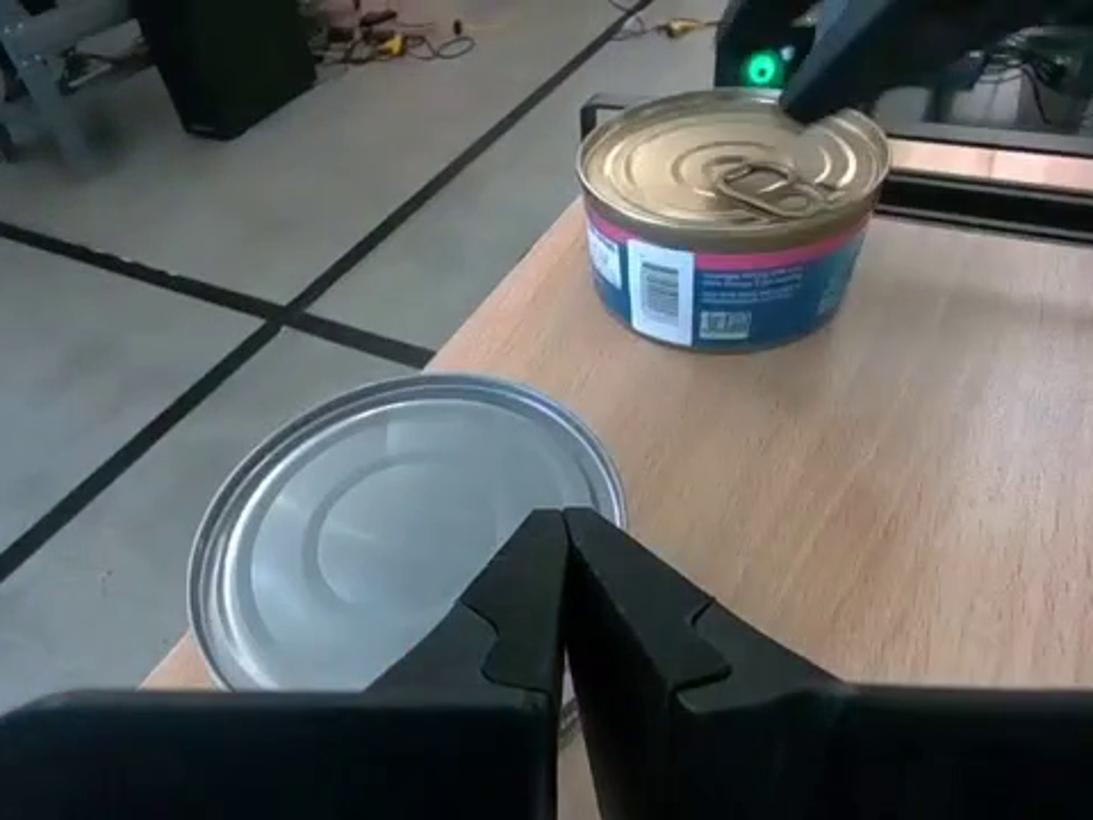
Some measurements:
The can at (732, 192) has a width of seventy-four millimetres.
